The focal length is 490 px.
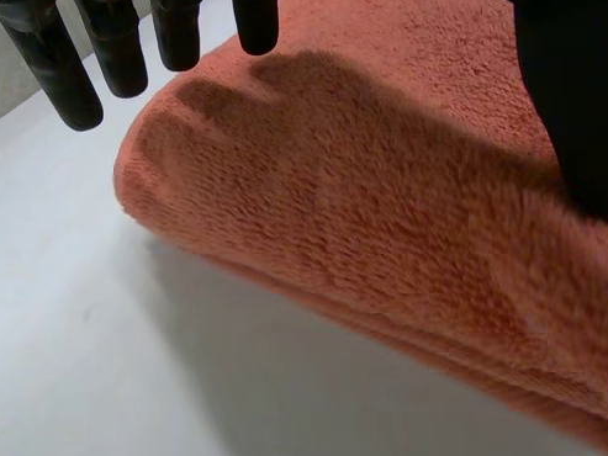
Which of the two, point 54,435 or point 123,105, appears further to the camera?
point 123,105

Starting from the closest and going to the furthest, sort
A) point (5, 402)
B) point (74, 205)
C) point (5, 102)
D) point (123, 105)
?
point (5, 402) → point (74, 205) → point (123, 105) → point (5, 102)

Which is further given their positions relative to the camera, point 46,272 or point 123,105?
point 123,105

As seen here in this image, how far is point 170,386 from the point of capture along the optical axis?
0.166 metres

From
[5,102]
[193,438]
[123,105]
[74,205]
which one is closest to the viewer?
[193,438]

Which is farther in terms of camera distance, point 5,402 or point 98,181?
point 98,181

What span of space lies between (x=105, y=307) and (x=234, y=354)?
69mm

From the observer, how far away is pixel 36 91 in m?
0.606

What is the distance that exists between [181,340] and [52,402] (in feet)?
0.173

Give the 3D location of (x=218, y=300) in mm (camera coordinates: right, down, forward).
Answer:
(-34, 29, 189)

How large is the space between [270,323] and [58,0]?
0.600 meters

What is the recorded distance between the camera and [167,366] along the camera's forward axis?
0.565 ft

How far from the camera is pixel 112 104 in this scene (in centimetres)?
39.6

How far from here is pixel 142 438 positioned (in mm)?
154

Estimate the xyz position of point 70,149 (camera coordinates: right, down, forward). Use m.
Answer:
(-0.178, -0.060, 0.359)

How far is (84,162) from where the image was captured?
0.327 meters

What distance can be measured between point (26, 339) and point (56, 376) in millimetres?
34

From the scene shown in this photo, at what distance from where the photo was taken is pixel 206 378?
16.5cm

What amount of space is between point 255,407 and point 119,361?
60mm

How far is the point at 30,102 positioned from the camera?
0.567 meters

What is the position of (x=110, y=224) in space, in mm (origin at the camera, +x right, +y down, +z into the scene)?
(-102, -2, 248)

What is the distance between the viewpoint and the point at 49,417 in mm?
167

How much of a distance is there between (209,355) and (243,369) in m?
0.015
